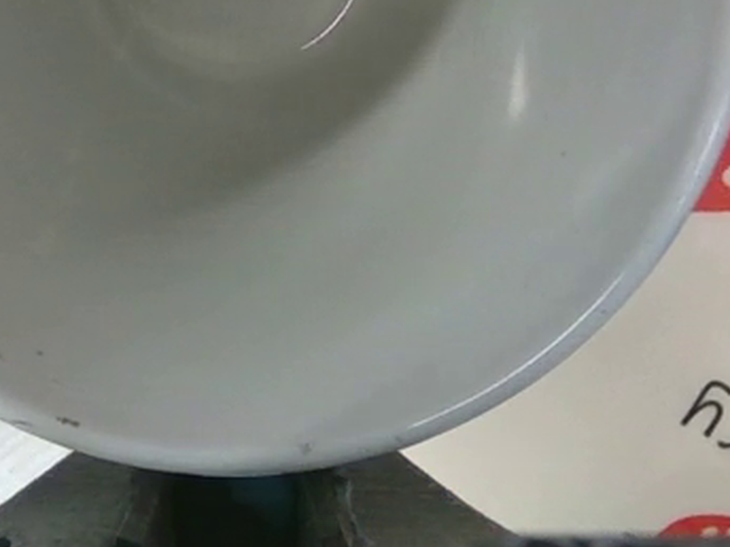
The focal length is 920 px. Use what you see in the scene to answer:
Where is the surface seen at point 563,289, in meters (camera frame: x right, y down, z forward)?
(0.017, 0.001, 0.084)

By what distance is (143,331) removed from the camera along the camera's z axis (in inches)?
3.65

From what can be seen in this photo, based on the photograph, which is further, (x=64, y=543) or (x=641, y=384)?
(x=641, y=384)

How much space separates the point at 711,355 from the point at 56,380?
22.9 cm

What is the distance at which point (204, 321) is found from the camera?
0.096m

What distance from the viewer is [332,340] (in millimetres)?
92

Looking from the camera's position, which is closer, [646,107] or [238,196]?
[646,107]

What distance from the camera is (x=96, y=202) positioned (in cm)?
10.4

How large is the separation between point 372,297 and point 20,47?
0.168 feet

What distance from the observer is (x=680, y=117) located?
3.14 inches

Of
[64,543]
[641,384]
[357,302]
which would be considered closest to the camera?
[64,543]

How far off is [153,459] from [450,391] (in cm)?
2.8

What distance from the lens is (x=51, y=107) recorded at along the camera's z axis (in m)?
0.106

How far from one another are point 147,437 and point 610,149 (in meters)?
0.049

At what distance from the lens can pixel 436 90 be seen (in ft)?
0.366

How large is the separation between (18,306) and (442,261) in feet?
0.140

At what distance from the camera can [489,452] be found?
0.913 feet

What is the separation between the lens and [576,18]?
0.093 m

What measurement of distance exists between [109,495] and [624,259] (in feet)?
0.168

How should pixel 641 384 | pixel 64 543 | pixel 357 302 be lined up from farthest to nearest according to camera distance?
pixel 641 384 > pixel 357 302 > pixel 64 543

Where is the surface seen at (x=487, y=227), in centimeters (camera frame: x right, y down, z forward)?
(1.2, -0.5, 9.3)

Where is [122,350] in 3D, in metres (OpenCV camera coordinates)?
(-0.024, 0.008, 0.090)
